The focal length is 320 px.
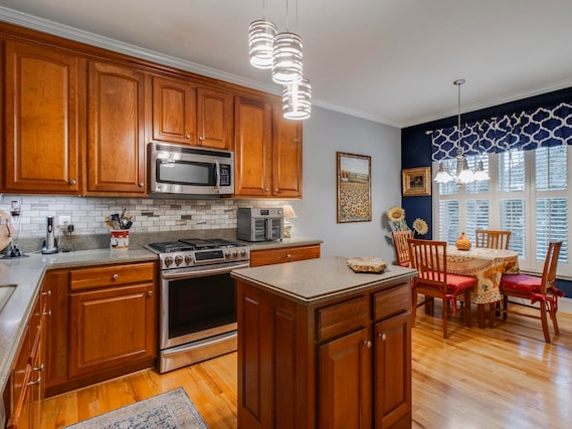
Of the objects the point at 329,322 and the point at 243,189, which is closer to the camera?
the point at 329,322

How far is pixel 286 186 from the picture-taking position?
3.54m

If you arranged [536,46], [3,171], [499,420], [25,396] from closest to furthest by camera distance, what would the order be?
[25,396] < [499,420] < [3,171] < [536,46]

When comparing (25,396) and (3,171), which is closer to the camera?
(25,396)

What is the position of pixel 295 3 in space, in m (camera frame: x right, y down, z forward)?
(0.06, -1.39, 2.13)

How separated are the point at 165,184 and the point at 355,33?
6.35ft

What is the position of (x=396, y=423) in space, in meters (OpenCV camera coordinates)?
(0.57, 1.07, 1.64)

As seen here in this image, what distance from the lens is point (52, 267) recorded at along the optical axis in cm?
209

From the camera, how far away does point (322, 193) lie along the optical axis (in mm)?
4175

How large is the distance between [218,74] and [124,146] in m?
1.21

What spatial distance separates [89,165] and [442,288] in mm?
3191

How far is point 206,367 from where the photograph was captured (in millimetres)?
2585

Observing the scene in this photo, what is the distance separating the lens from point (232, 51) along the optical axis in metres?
2.81

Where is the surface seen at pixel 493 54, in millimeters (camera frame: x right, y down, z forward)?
(1849, -1426, 2840)

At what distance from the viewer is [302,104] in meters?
1.65

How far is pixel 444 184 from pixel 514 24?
8.52 feet

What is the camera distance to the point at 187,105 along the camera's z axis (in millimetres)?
2901

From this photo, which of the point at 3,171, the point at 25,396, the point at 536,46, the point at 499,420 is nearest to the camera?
the point at 25,396

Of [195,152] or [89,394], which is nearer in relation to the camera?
[89,394]

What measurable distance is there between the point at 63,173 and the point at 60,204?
371 millimetres

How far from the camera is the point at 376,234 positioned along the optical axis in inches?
191

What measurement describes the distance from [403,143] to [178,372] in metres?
4.51

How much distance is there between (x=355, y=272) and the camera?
1700mm
